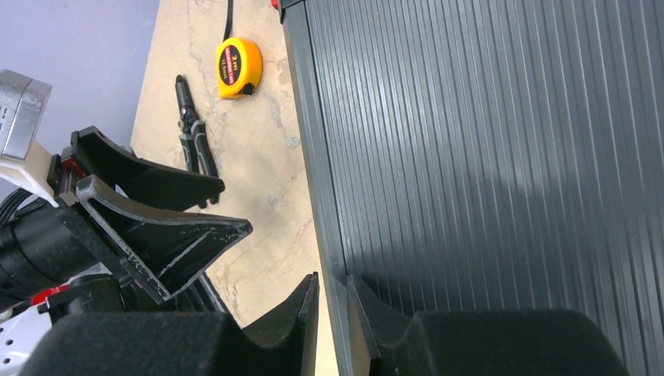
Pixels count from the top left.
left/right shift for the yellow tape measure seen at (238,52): Left 9 cm
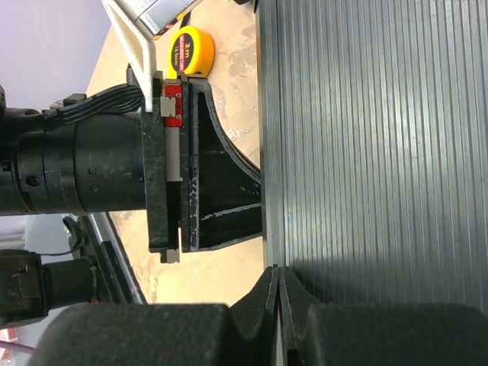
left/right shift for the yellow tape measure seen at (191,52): Left 9 cm
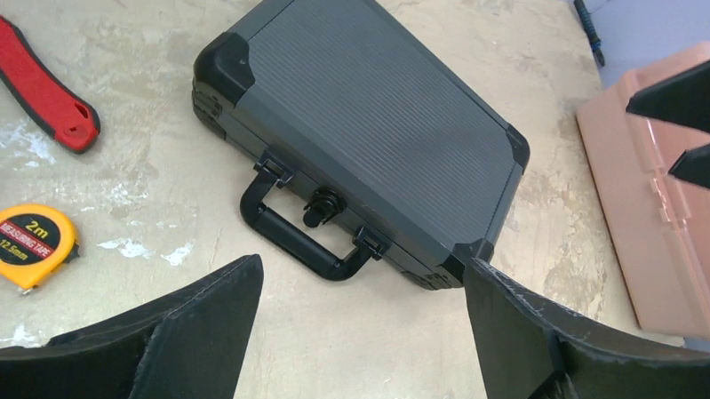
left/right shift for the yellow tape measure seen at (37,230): Left 26 cm
